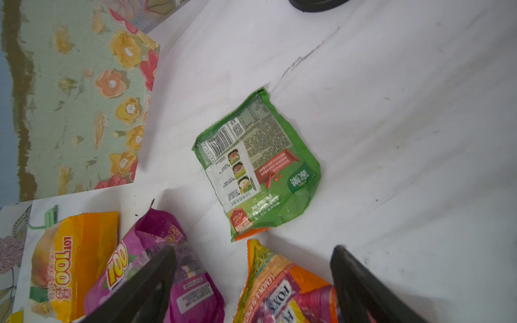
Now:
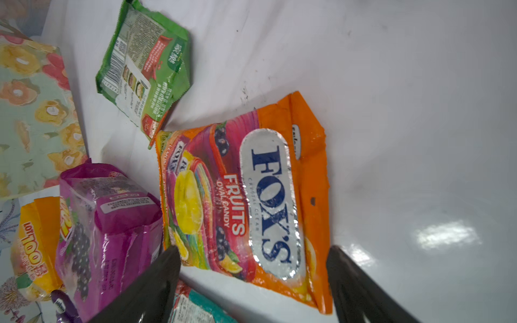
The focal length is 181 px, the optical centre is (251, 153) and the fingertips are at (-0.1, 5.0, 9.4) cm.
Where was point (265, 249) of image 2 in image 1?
out of view
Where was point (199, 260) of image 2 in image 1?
out of view
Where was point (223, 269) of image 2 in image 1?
out of view
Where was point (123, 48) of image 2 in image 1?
[239, 131]
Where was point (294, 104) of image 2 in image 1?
out of view
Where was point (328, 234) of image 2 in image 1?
out of view
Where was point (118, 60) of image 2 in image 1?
[227, 137]
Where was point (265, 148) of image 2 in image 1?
out of view
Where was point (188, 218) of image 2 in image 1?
out of view
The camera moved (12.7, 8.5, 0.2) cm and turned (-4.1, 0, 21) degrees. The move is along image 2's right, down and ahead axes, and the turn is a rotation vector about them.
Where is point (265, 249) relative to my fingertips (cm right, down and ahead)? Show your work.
In image 1: out of view, so can't triangulate
Estimated depth: about 12.3 cm
Right of the camera: about 0.9 cm
Down from the camera: about 6.1 cm
Offset = (right, down, depth) - fingertips = (0.9, 6.1, 12.3) - (-0.1, 5.0, 9.4) = (1.0, 1.1, 2.9) cm
Would closing now pinch that exact spot? no
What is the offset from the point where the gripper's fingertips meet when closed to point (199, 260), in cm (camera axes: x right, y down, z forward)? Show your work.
In image 1: out of view, so can't triangulate
Estimated depth: about 15.2 cm
Right of the camera: about -4.4 cm
Down from the camera: about 8.5 cm
Offset = (right, down, depth) - fingertips = (-4.4, 8.5, 15.2) - (-0.1, 5.0, 9.4) = (-4.3, 3.5, 5.8) cm
Would closing now pinch that exact spot? no
